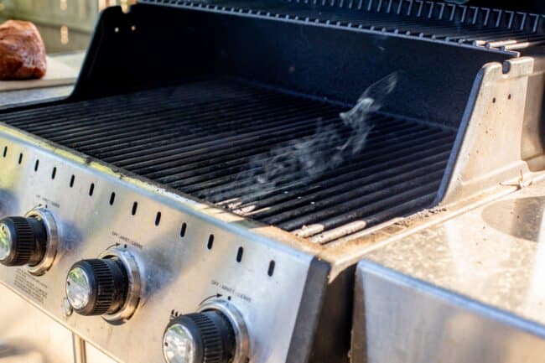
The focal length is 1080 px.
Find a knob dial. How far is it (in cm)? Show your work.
Pixel: (97, 286)
Edges: (66, 295), (127, 277)
Apparent size = √((127 - 66)² + (295 - 277)²) = 64 px
Actual size ≈ 5.6 cm
Depth = focal length × actual size / apparent size = 1080 × 5.6 / 64 = 94.5 cm
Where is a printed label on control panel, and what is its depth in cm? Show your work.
Pixel: (231, 291)
Edges: (211, 281), (251, 300)
Apparent size = √((251 - 211)² + (300 - 281)²) = 44 px
Actual size ≈ 3.6 cm
Depth = focal length × actual size / apparent size = 1080 × 3.6 / 44 = 88.4 cm
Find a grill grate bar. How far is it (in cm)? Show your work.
Pixel: (248, 185)
Edges: (180, 188), (437, 135)
Apparent size = √((437 - 180)² + (188 - 135)²) = 262 px
Actual size ≈ 24.0 cm
Depth = focal length × actual size / apparent size = 1080 × 24.0 / 262 = 98.9 cm
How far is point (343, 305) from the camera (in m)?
0.84
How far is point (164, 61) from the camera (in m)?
1.45
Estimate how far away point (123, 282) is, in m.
0.95
